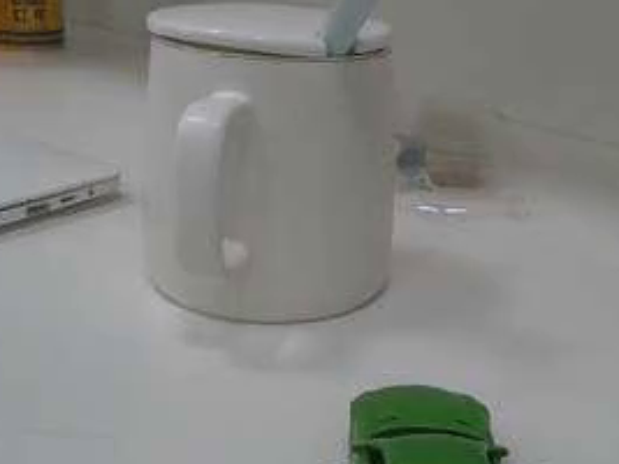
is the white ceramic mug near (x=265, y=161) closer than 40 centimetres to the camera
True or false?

true

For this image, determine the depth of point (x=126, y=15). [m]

0.828

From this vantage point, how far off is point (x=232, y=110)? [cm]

26.8

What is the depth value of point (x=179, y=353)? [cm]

28.5

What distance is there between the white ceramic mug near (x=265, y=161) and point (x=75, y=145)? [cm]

24.7

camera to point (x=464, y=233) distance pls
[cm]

39.9

